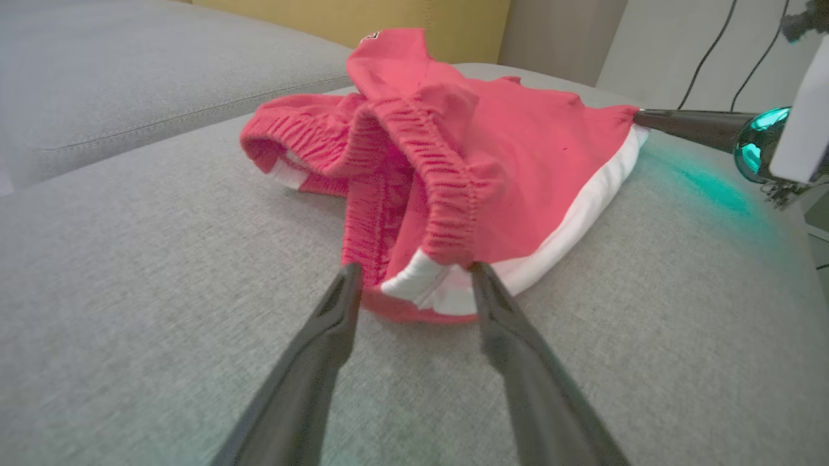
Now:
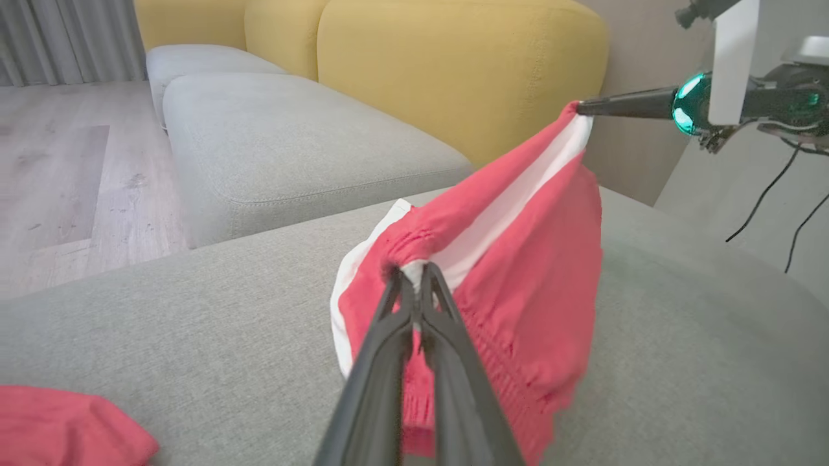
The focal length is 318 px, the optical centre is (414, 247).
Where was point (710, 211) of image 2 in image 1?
[648, 94]
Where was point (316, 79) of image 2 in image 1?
[190, 1]
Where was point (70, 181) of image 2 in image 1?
out of view
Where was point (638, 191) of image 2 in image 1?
[573, 78]
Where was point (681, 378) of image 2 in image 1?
[642, 263]
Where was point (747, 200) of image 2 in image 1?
[685, 75]
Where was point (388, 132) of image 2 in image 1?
[267, 38]
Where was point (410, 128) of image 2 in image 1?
[300, 33]
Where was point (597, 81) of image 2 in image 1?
out of view
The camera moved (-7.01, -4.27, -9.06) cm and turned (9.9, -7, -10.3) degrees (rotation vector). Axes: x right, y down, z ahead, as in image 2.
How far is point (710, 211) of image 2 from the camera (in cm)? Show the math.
In image 1: (648, 94)
Lens distortion: too large to triangulate
Depth by eye ≈ 88.3 cm
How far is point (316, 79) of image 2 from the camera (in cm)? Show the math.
In image 1: (190, 1)
Lens distortion: too large to triangulate
Depth by eye ≈ 142.3 cm
